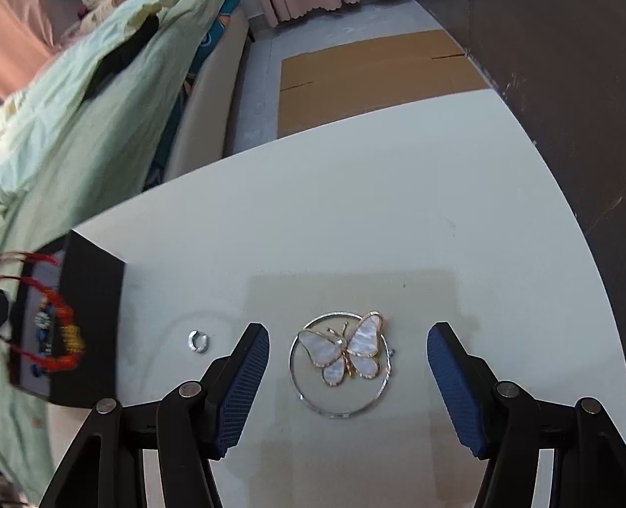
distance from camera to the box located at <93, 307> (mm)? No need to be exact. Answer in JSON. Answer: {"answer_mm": 174}
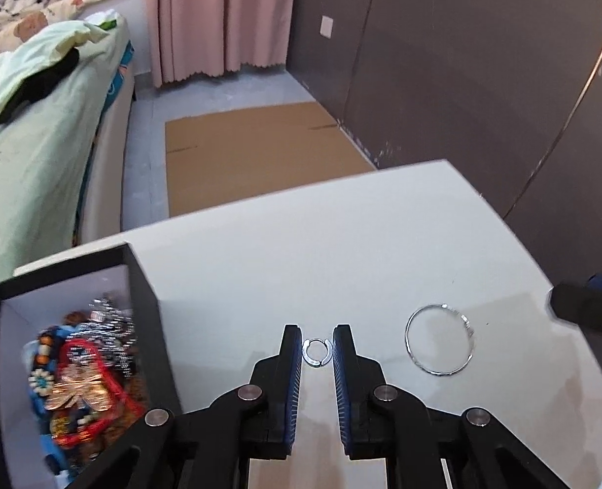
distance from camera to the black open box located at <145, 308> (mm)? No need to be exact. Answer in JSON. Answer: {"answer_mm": 135}
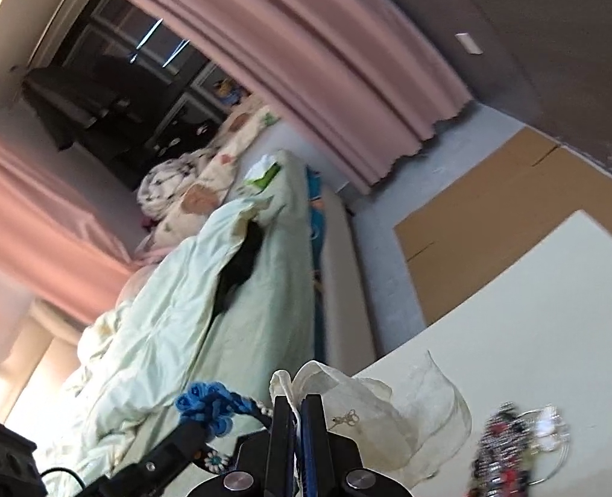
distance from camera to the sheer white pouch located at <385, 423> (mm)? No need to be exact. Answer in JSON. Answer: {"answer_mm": 146}
